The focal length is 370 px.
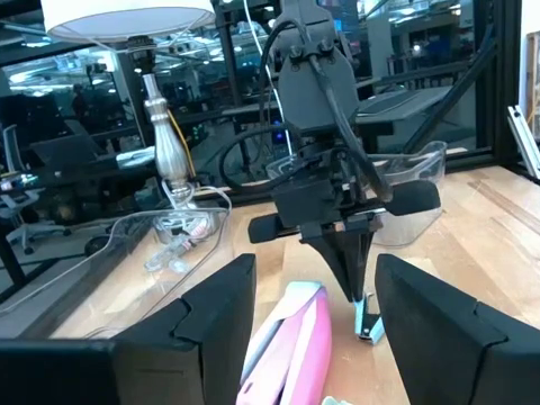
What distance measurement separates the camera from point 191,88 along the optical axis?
256.8cm

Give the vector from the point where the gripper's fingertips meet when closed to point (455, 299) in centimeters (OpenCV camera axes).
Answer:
(2.4, 0.0, -3.6)

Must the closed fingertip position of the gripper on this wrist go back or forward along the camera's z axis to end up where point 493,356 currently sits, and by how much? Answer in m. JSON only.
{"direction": "back", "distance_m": 0.055}

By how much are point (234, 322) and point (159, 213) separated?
0.65 m

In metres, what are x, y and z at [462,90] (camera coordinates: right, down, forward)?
(0.361, -0.209, 0.667)

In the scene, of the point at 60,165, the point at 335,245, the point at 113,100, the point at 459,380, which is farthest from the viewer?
the point at 113,100

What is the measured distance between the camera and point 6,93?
137.35 inches

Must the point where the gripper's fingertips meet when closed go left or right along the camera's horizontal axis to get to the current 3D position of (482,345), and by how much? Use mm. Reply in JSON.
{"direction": "right", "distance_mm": 21}

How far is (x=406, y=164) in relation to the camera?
23.85 inches

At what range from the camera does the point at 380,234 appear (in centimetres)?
50.5

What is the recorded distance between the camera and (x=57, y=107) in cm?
350.8

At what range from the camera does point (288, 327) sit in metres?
0.33

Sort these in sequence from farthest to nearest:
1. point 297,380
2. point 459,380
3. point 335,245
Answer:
point 335,245
point 297,380
point 459,380

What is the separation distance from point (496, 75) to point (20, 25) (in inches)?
158.37

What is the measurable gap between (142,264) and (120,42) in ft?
1.18

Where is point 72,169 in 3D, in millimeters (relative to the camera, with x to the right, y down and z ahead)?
(-1152, -194, 2153)

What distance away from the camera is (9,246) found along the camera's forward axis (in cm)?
273.3

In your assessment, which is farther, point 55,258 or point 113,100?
point 113,100

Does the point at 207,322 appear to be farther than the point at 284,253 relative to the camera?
No

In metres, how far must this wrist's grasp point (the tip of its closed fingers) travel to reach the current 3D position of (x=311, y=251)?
0.43

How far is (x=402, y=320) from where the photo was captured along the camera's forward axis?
0.09m

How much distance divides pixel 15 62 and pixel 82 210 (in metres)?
1.49

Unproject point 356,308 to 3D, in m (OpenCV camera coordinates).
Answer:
(0.089, 0.110, 0.372)

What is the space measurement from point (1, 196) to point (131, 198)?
93.2 centimetres

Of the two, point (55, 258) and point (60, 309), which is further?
point (55, 258)

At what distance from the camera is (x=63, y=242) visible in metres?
3.38

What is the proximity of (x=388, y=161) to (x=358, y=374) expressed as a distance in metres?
0.40
